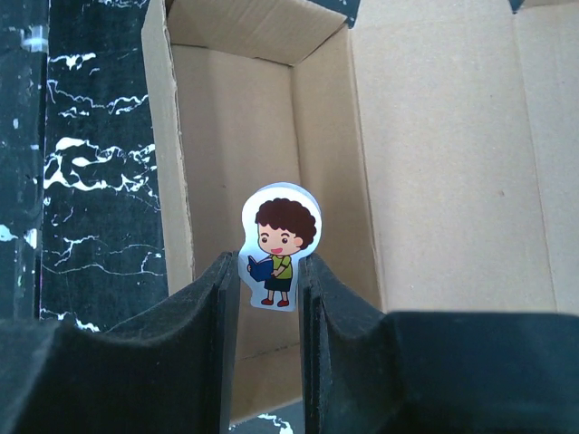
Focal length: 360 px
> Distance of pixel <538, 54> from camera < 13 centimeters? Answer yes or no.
no
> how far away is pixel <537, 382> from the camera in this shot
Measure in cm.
about 3.1 centimeters
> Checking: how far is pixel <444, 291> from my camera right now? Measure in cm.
about 20.5 centimeters
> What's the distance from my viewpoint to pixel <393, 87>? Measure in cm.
about 21.5 centimeters
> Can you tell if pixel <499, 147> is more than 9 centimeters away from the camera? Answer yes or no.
yes
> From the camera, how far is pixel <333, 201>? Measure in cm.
about 22.2 centimeters
